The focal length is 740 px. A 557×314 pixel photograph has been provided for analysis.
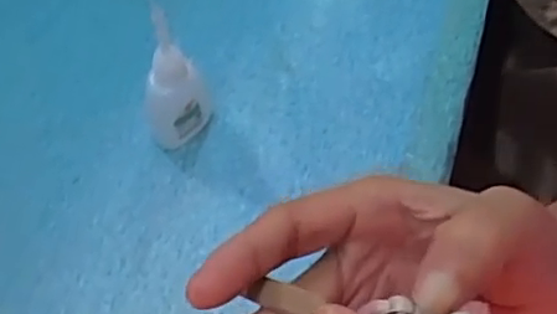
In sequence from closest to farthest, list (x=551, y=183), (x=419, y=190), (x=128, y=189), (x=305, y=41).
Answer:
(x=419, y=190)
(x=128, y=189)
(x=305, y=41)
(x=551, y=183)

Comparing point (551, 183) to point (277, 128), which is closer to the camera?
point (277, 128)

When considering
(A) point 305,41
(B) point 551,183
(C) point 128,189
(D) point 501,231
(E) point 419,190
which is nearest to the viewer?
(D) point 501,231

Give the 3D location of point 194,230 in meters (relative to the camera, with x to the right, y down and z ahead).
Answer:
(-0.042, 0.037, 0.375)

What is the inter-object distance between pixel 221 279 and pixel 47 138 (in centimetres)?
22.6

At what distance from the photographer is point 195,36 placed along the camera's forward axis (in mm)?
430

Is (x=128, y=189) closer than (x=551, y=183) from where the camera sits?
Yes

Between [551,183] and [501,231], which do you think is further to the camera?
[551,183]

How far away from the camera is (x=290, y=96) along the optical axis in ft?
1.338

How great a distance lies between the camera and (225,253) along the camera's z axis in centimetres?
20.5

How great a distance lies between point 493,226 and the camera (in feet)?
0.672

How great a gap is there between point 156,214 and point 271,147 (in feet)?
0.228

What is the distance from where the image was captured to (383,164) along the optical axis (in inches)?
15.60

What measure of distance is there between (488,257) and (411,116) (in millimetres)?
214

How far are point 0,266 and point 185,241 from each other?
0.090 metres

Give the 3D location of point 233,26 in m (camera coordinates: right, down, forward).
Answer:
(-0.026, -0.077, 0.433)

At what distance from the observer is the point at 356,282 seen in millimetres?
237

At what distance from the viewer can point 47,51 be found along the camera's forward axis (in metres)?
0.423

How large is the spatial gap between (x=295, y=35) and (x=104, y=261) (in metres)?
0.167

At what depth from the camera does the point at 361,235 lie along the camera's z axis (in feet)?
0.769

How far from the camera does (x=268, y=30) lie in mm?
433

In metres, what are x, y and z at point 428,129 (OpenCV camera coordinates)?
(0.082, -0.015, 0.403)

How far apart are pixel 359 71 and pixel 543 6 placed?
0.602 ft
